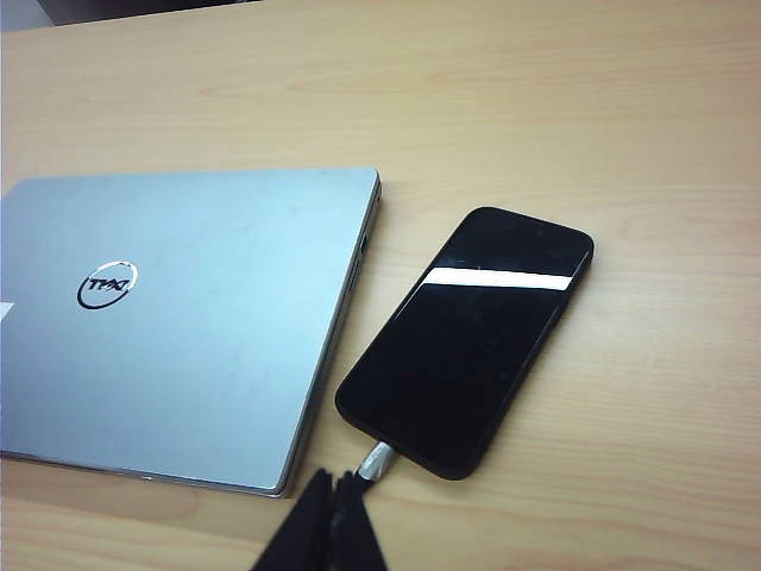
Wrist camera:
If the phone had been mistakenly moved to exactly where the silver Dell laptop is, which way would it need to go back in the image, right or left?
right
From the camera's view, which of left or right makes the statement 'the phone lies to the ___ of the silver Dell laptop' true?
right
